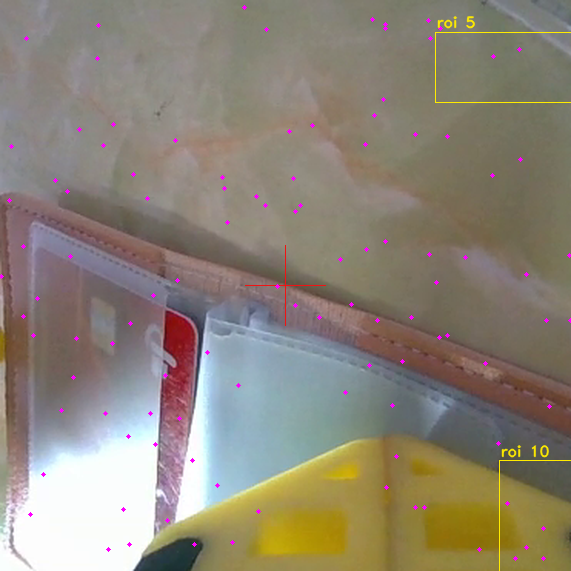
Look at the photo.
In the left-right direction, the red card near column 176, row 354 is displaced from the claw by 4.0 centimeters to the left.
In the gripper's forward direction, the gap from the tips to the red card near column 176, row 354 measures 2.7 centimeters.
